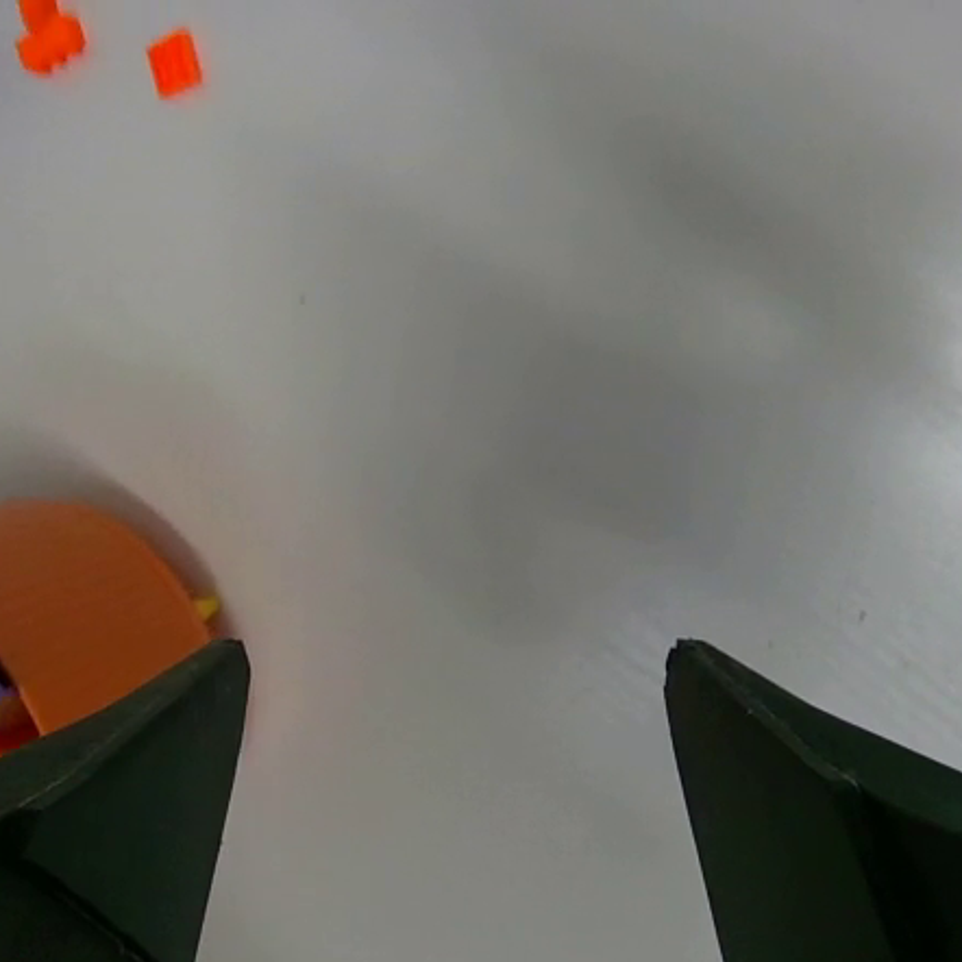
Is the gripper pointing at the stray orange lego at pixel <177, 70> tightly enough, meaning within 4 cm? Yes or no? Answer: No
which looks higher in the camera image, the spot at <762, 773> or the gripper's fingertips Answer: The gripper's fingertips
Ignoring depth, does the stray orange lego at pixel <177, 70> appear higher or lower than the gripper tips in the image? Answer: Higher
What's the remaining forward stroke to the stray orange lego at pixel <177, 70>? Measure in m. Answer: 0.217 m
